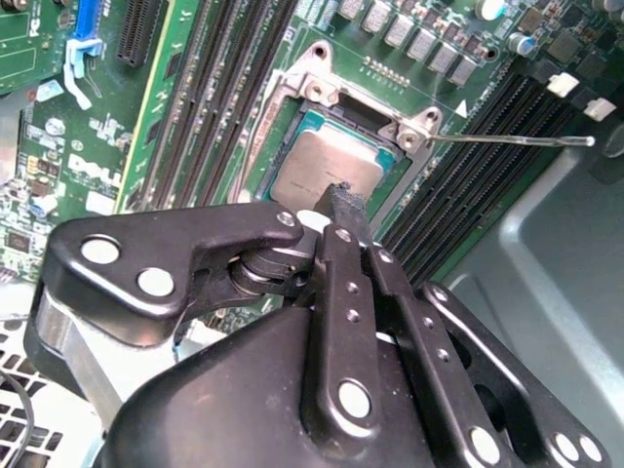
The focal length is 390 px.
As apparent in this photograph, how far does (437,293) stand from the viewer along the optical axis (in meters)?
0.12

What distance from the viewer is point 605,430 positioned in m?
0.12

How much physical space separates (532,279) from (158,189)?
0.582 ft

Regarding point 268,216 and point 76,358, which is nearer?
point 76,358

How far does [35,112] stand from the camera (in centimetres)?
17.1

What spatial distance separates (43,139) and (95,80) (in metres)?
0.04

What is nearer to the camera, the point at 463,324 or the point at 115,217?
the point at 115,217

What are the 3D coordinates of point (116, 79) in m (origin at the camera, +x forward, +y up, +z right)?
(0.163, 0.065, -0.083)

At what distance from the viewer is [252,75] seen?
160mm

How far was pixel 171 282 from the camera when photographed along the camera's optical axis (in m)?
0.07

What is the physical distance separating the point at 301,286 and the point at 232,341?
1.83 inches

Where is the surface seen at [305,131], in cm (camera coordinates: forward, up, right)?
(16.6, 4.3, -0.2)

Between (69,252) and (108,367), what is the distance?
2.0 cm

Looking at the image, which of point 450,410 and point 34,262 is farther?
point 34,262

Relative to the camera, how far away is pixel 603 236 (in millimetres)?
150

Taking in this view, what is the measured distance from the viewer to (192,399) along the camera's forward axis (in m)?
0.05

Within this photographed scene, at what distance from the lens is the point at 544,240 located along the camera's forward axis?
0.575ft

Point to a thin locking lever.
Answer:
(516, 141)
